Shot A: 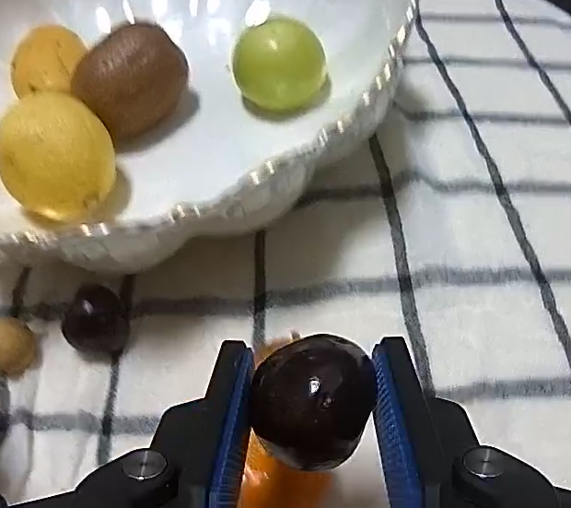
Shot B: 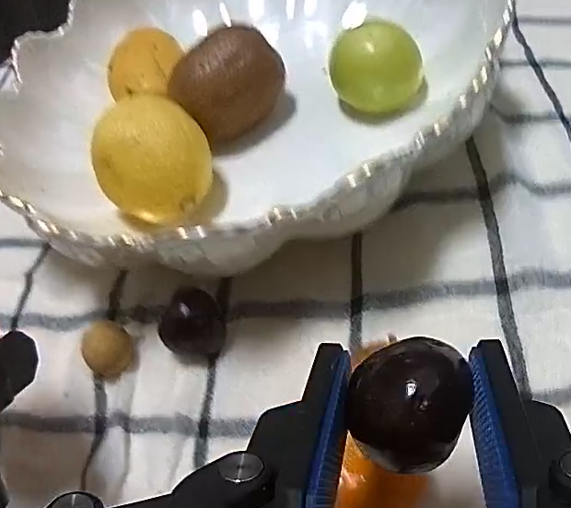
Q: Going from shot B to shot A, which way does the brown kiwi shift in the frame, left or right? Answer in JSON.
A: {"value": "left"}
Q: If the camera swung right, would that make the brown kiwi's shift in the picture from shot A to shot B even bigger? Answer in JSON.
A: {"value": "no"}
